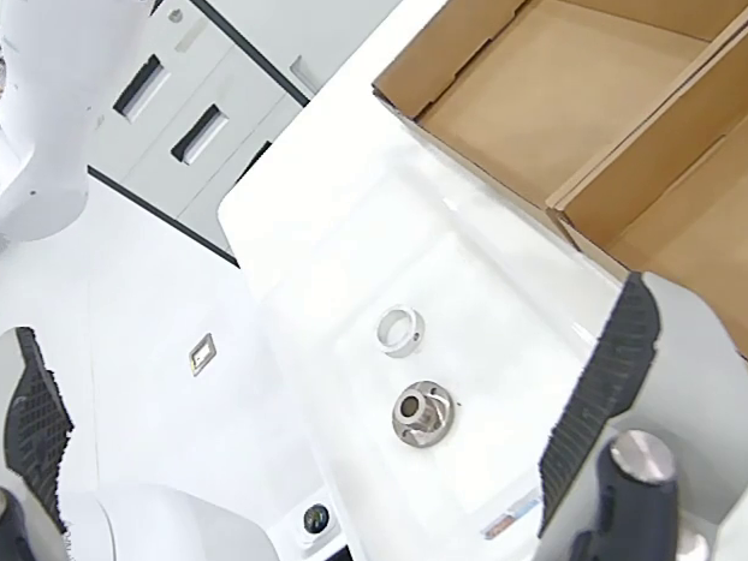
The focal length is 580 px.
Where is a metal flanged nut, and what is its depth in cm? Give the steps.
Location: (425, 407)
Edge pixels: (407, 444), (437, 384)
Span in the image = sqrt((437 - 407)**2 + (444 - 384)**2) = 67 px
True span ~ 5.5 cm
Distance from the camera = focal length * true span / span in the image = 580 * 5.5 / 67 = 47.6 cm
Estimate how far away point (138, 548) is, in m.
0.468
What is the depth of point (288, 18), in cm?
102.3
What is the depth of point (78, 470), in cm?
241.3
